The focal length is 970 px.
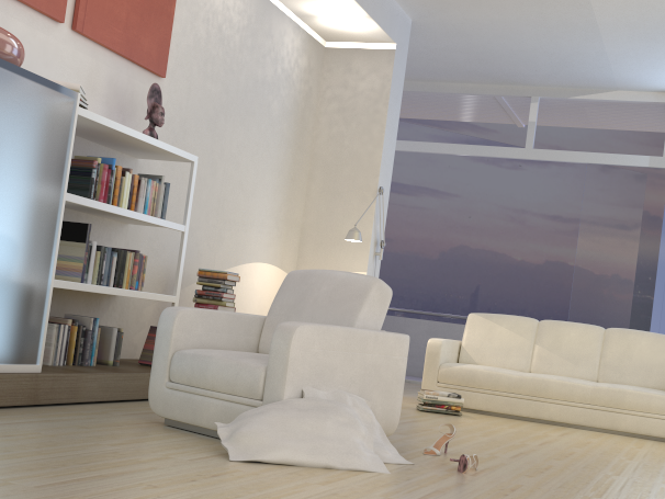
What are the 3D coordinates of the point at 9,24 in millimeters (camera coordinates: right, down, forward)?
(-1741, -1212, 5424)

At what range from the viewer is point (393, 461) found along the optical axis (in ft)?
14.1

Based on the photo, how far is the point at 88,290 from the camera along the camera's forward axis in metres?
5.51

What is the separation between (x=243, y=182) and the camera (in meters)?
8.08

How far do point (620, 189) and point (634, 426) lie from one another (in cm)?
402

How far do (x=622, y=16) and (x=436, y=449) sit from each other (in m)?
5.23

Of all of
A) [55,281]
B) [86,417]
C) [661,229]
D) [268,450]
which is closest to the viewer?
[268,450]

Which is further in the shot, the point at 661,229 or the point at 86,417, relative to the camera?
the point at 661,229

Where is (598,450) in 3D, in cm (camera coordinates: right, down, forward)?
(169, 128, 605)

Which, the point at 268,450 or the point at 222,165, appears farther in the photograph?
the point at 222,165

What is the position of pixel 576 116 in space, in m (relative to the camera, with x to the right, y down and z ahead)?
(3.02, -1.64, 11.96)

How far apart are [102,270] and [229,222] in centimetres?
228

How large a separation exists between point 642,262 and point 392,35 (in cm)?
389

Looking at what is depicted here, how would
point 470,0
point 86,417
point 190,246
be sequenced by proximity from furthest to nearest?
point 470,0 > point 190,246 > point 86,417

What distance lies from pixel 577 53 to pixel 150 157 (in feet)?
16.6

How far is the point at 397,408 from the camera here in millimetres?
4773

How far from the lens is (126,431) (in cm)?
431

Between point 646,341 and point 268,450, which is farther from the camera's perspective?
point 646,341

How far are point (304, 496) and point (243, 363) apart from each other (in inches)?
47.0

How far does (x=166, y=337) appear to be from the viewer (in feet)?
15.5

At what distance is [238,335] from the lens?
5.01 m

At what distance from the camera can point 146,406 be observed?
17.8 ft

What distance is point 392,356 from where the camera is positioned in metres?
4.71
